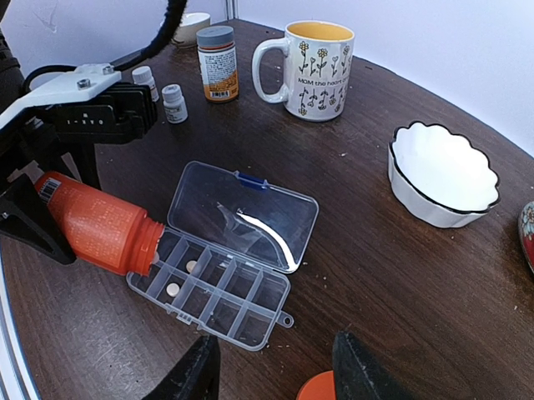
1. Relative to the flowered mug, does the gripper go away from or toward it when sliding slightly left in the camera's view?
Away from
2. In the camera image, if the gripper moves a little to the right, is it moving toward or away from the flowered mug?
Toward
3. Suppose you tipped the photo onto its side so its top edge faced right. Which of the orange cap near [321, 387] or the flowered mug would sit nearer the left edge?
The orange cap
